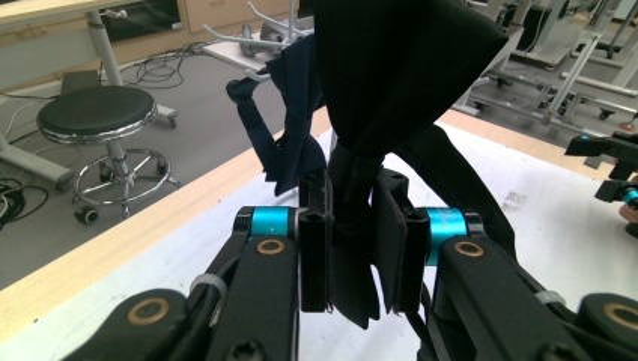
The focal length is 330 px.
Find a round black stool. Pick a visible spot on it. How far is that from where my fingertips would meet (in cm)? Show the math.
Where the fingertips would meet: pixel (346, 201), depth ≈ 11.4 cm
Round black stool: pixel (98, 115), depth ≈ 94.7 cm
Forward = object depth - fingertip depth = 94.7 - 11.4 = 83.3 cm
Right of the fingertips ≈ -65.4 cm
Down from the fingertips ≈ -19.8 cm
Straight-line distance = √(forward² + right² + down²) = √(83.3² + (-65.4)² + (-19.8)²) = 107.7 cm
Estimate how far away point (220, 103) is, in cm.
191.2
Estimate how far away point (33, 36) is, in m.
1.334
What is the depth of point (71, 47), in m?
1.481
